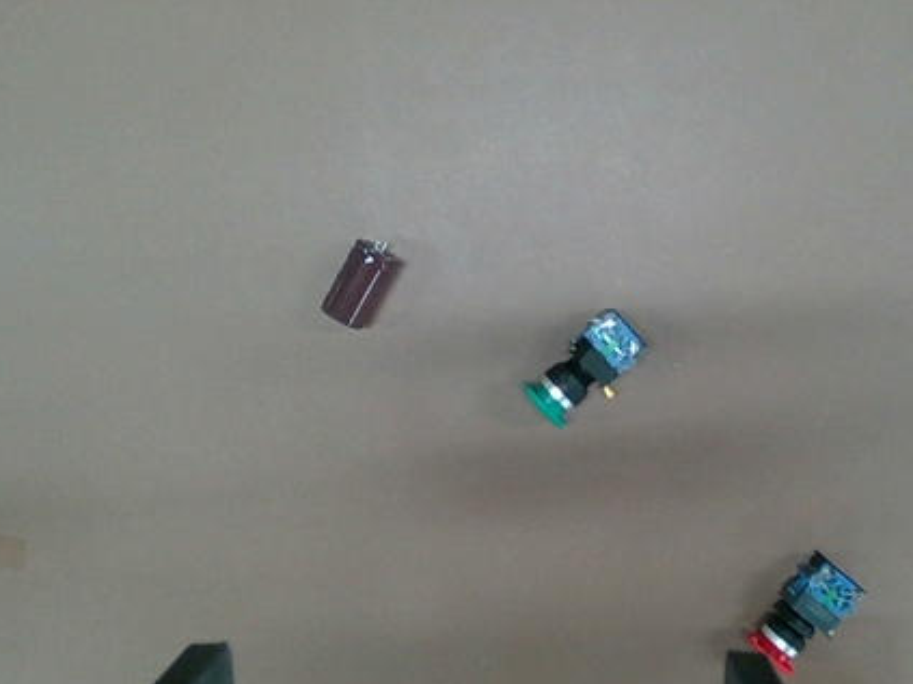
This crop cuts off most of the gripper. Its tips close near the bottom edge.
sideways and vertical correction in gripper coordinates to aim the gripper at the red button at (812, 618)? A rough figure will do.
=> right by 19 cm, down by 15 cm
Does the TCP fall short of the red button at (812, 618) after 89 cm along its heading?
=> nope
